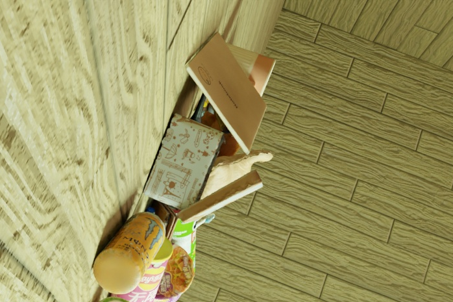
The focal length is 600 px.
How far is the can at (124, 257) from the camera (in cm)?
74.9
